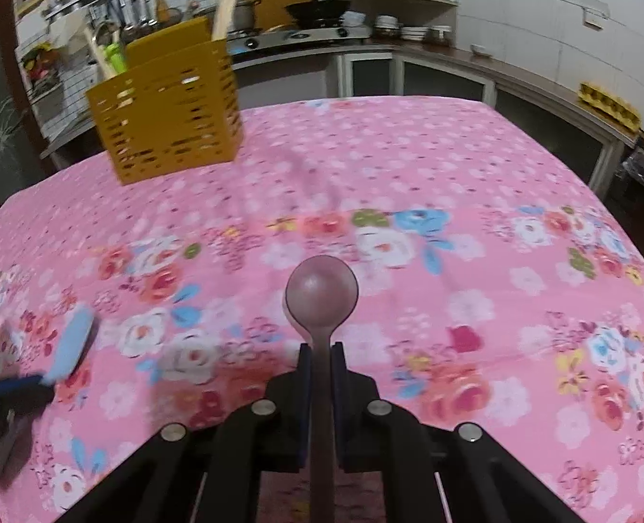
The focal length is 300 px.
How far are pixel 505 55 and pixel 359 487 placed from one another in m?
1.835

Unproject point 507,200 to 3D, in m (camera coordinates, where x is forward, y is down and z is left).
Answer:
(0.213, -0.054, -0.159)

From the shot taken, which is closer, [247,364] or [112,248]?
[247,364]

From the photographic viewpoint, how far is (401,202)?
212 mm

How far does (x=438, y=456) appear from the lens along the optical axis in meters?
0.064

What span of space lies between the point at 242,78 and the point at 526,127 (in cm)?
107.8

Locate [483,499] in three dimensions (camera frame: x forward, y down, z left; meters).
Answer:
(0.040, 0.051, -0.035)

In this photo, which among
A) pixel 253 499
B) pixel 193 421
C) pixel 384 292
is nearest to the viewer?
pixel 253 499

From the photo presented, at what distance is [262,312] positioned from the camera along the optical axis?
0.154 meters

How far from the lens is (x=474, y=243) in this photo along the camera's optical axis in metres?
0.179

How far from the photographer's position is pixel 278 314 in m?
0.153

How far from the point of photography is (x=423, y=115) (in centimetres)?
34.6

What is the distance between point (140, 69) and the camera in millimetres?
197

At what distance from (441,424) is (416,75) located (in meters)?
1.412

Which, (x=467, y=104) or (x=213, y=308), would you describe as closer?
(x=213, y=308)

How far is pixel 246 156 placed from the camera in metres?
0.282

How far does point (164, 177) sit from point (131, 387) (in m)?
0.234
